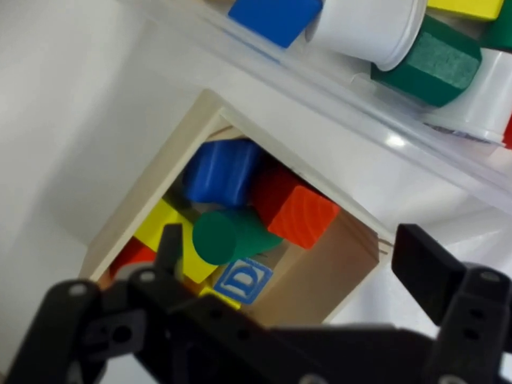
I'm curious how long the orange block is. Give it in inches.
1.8
Tell me how wide the orange block is. Give it in inches.
1.1
Estimate depth: the orange block. Give it in inches.
7.4
